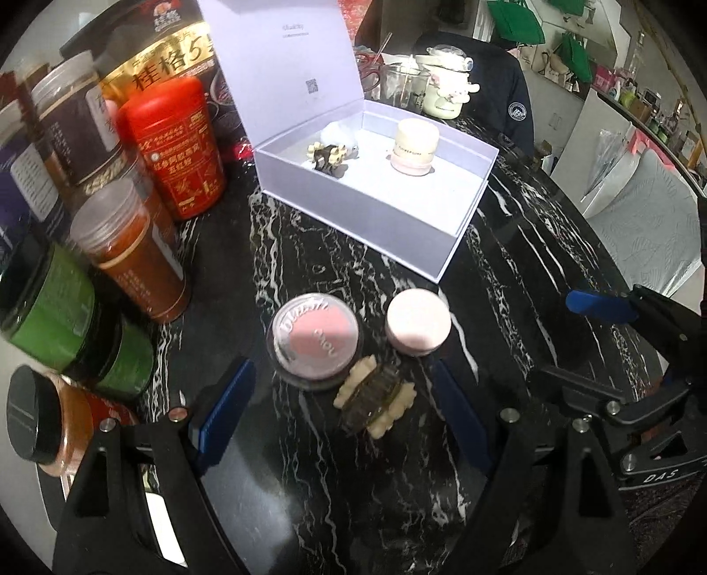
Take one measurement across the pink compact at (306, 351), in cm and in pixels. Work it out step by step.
Actual size: about 6.3 cm
Opposite edges: (287, 381), (341, 300)
Size in the image = sqrt((341 - 287)^2 + (381 - 300)^2) = 97 px
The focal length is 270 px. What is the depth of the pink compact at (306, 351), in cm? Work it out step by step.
Distance = focal length * actual size / size in the image = 270 * 6.3 / 97 = 17.5 cm
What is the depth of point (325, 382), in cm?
16.3
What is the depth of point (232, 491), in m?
0.138
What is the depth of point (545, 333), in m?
0.212
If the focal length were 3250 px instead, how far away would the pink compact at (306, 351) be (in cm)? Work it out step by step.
Distance = focal length * actual size / size in the image = 3250 * 6.3 / 97 = 211.1 cm
